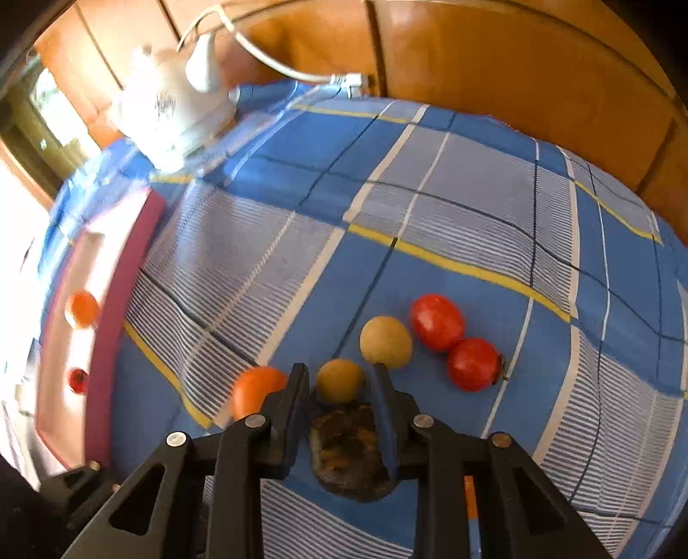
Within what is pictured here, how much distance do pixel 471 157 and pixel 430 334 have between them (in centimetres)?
17.1

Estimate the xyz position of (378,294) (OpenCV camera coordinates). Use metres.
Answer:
(0.023, -0.003, 0.154)

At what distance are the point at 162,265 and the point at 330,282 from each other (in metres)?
0.151

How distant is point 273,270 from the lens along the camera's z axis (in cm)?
17.1

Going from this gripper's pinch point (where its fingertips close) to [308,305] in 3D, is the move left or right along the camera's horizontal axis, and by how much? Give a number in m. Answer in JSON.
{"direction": "left", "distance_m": 0.019}

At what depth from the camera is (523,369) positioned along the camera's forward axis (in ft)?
0.379

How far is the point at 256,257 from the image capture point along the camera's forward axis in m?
0.178

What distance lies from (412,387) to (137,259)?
0.827 feet

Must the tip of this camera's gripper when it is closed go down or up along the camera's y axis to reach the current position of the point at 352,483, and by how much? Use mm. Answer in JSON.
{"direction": "down", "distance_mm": 41}

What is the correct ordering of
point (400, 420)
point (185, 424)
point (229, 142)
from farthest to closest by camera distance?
1. point (229, 142)
2. point (185, 424)
3. point (400, 420)

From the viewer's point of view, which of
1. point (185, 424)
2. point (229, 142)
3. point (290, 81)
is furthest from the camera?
point (290, 81)

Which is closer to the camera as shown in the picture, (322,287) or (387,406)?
(387,406)

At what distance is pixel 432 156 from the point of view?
0.193 metres

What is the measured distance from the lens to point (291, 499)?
0.363 feet

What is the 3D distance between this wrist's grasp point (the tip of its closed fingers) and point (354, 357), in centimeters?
1.5

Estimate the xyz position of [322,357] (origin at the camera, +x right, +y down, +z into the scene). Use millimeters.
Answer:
(-9, 31, 144)

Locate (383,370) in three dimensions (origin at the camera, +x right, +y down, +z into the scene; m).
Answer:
(0.019, 0.029, 0.105)

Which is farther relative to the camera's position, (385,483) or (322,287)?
(322,287)

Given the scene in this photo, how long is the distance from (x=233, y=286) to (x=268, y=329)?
0.142ft

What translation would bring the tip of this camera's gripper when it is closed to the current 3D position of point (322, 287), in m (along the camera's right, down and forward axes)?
(-0.011, -0.044, 0.032)

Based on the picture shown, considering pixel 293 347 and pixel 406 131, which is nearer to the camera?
pixel 293 347

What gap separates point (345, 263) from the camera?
0.542ft

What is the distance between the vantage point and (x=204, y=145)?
26.7 cm

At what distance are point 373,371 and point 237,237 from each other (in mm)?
146

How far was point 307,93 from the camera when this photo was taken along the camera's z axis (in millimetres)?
289

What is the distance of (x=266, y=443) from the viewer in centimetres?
6.8

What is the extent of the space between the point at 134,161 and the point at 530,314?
0.586m
